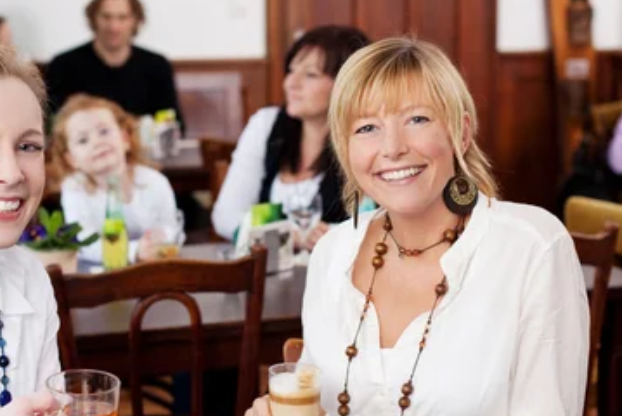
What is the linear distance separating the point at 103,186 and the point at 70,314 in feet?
4.21

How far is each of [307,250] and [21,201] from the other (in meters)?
1.71

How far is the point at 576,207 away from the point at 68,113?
1.43m

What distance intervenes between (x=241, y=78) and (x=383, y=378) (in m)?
4.93

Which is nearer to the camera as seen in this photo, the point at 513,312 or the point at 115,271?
the point at 513,312

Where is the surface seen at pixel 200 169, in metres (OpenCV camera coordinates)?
(-0.40, -0.14, 5.13)

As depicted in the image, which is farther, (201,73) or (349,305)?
(201,73)

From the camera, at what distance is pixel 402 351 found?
6.87 ft

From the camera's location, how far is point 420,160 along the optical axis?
2105 millimetres

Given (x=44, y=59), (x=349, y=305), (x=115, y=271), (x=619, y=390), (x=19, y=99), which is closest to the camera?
(x=19, y=99)

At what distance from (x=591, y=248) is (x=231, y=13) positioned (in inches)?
165

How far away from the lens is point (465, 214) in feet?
7.09

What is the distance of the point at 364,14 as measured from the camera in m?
7.22

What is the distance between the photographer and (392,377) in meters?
2.09

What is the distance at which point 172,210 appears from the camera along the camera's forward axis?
13.2ft

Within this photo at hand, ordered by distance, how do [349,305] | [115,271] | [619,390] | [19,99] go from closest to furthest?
[19,99]
[349,305]
[115,271]
[619,390]

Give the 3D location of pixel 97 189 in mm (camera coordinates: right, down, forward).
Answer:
(-594, -51, 3929)

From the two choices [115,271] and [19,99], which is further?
[115,271]

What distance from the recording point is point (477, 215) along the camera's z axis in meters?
2.15

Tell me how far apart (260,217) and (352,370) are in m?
1.30

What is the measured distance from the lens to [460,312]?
2.07 m

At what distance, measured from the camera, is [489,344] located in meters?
2.04

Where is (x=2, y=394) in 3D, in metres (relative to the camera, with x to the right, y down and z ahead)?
(-0.41, 0.25, 1.88)
